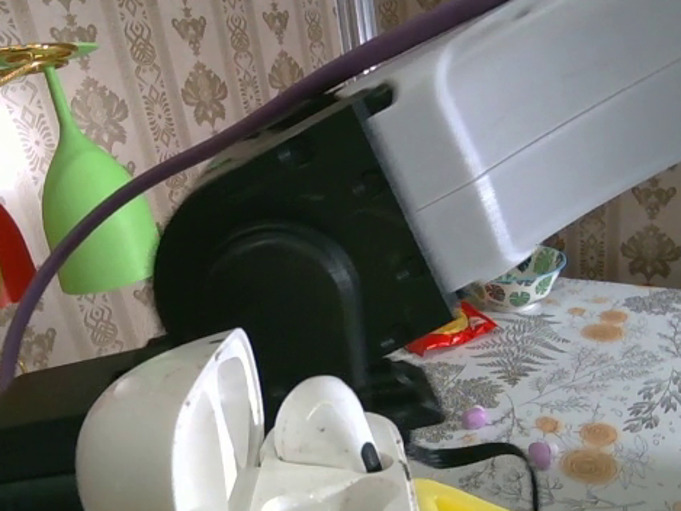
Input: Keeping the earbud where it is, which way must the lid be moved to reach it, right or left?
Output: right
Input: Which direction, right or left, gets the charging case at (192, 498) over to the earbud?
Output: right
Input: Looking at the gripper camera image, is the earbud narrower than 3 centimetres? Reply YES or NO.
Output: YES
